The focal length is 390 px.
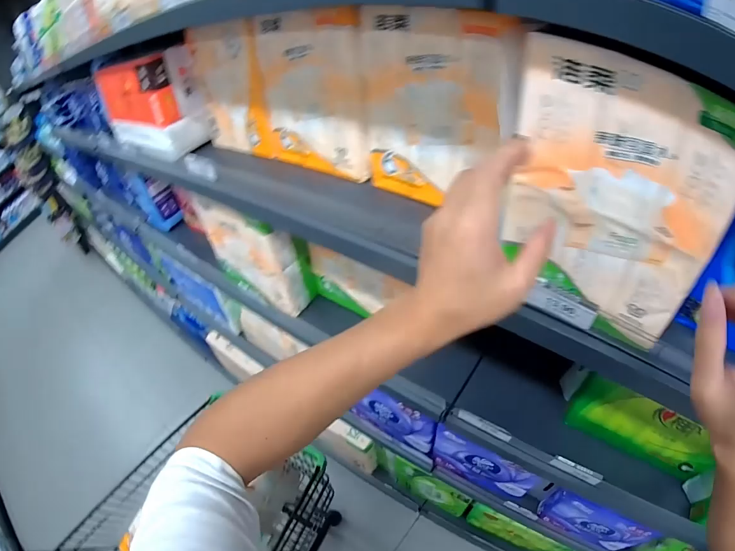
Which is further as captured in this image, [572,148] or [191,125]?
[191,125]

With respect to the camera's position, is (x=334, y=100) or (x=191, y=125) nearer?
(x=334, y=100)

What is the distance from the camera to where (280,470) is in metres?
0.88

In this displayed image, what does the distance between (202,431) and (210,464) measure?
0.03 meters

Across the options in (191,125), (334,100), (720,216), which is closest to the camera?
(720,216)

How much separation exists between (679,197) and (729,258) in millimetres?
141

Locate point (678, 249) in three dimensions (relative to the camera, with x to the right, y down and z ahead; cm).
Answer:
(26.6, -3.0, 25.7)

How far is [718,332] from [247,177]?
2.216ft

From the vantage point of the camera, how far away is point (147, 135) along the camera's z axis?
0.76 metres

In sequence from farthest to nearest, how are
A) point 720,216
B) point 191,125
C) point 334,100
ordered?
point 191,125 > point 334,100 > point 720,216

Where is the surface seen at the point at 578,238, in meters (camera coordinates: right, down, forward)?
(0.196, -0.038, 0.327)

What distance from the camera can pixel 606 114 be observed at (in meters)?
0.24

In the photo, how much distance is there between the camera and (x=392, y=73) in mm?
447

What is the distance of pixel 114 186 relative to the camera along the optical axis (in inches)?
55.59

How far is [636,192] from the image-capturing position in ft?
0.84

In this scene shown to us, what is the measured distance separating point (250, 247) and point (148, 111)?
1.272 ft

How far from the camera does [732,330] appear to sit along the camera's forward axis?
0.15 metres

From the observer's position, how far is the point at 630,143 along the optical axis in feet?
0.79

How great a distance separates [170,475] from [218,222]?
64.0 centimetres

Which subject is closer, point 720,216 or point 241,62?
point 720,216

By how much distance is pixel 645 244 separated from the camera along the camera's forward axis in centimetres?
28.0

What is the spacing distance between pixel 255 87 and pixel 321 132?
0.16 meters

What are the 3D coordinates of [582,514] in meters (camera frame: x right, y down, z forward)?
(0.475, 0.514, 0.643)
